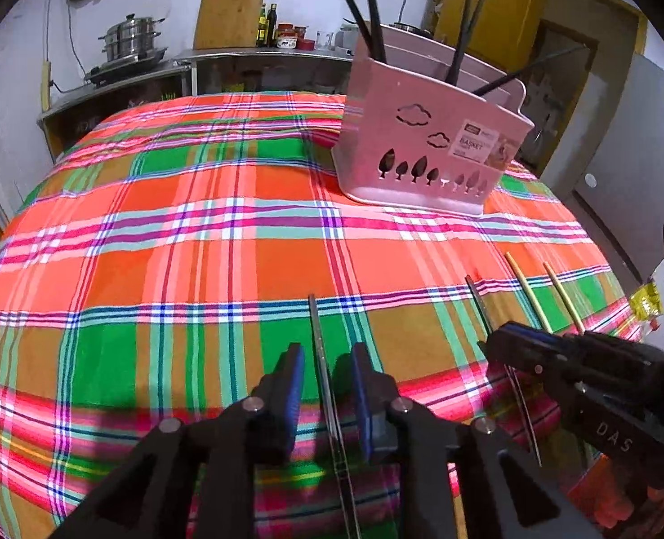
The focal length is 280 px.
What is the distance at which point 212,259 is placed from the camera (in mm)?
147

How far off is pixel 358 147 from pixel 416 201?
6.9 cm

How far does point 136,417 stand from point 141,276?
78mm

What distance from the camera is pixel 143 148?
218mm

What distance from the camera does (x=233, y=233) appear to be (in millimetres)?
162

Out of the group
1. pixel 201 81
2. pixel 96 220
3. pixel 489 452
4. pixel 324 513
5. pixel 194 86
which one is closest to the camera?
pixel 489 452

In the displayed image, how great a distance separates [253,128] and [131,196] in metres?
0.15

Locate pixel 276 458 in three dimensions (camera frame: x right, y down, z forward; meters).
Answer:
(-0.015, 0.053, 0.063)

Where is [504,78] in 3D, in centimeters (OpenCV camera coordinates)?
(12.0, -13.3, 12.9)

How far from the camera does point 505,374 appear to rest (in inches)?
5.21

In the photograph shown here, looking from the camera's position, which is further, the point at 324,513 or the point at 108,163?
the point at 108,163

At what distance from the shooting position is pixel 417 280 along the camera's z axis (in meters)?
0.17

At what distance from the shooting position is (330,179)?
223mm

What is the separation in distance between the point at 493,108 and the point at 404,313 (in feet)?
0.53

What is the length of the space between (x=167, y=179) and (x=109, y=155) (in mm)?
121

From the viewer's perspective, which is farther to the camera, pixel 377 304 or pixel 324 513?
pixel 377 304

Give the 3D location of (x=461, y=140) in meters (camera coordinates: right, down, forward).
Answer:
(0.097, -0.097, 0.175)

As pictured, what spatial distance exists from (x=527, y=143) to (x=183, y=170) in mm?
4080

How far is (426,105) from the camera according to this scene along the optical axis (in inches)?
6.04

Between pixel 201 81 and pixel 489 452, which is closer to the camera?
pixel 489 452

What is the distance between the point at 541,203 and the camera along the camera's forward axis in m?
0.30

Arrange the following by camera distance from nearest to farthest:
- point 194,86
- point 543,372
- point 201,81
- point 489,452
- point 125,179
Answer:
point 489,452, point 543,372, point 125,179, point 194,86, point 201,81

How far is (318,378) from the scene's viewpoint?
11.9 cm
